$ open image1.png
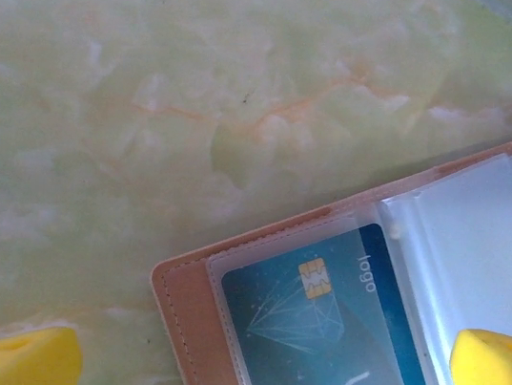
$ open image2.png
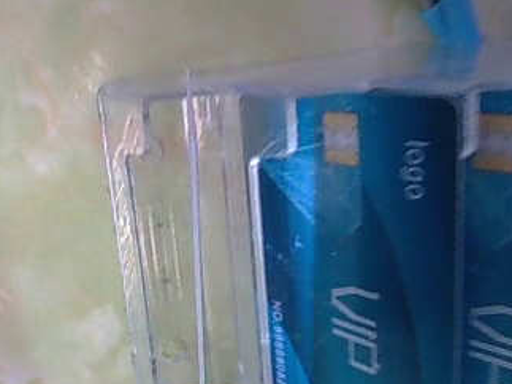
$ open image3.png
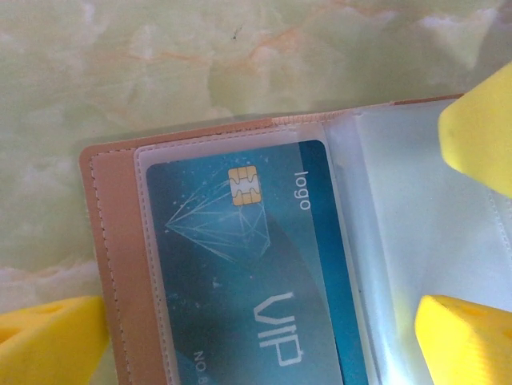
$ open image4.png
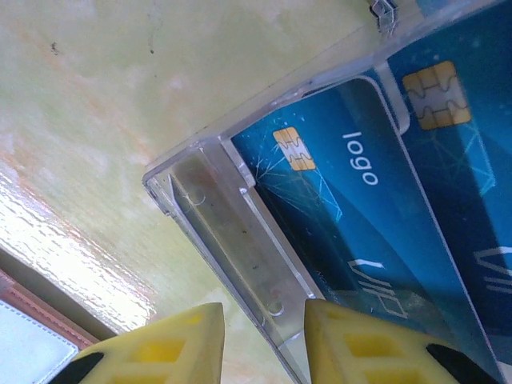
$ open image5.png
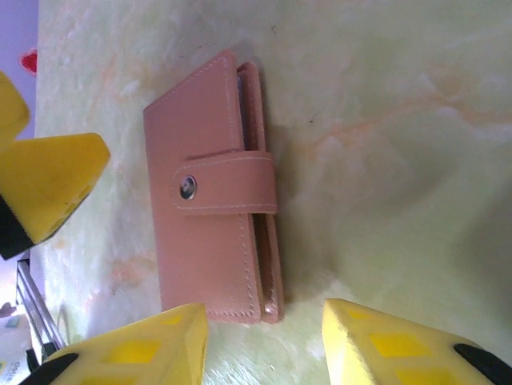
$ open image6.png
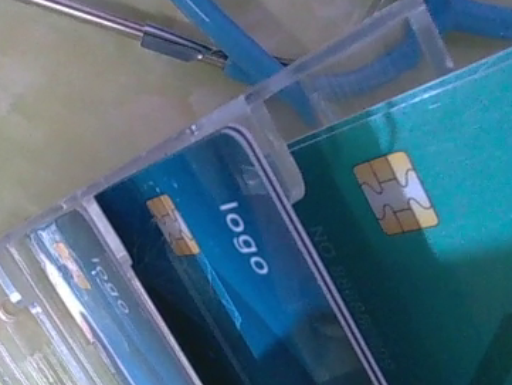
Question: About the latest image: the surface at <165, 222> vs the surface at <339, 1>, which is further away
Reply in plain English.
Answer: The surface at <339, 1>.

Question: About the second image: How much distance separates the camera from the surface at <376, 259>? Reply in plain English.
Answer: It's 13.1 centimeters away.

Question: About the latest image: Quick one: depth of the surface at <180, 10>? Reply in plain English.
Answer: The camera is 14.4 centimeters from the surface at <180, 10>.

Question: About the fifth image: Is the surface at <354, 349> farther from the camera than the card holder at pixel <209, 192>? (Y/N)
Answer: N

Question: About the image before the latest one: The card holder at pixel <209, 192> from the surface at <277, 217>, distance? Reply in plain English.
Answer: That's roughly 2.8 centimeters.

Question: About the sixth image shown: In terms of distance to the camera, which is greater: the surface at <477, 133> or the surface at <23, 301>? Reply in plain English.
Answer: That's the surface at <23, 301>.

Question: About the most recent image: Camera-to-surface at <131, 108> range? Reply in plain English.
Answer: I'd estimate 15.6 centimeters.

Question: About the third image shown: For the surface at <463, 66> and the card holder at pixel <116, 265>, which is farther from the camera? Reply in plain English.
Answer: The surface at <463, 66>.

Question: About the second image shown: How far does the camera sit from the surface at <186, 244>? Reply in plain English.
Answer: About 18.0 centimeters.

